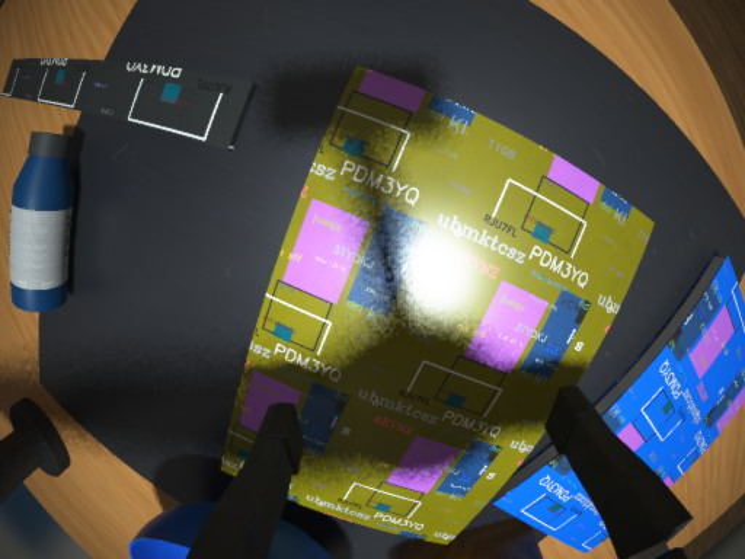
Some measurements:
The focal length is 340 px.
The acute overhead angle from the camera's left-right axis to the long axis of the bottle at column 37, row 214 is 73 deg.
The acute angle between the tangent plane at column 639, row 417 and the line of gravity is 90 deg.
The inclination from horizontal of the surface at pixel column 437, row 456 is 0 deg.
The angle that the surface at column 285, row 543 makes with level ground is 71 deg.
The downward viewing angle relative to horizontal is 77 deg.
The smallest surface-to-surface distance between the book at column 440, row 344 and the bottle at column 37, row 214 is 137 mm.
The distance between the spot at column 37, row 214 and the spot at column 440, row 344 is 227 mm.
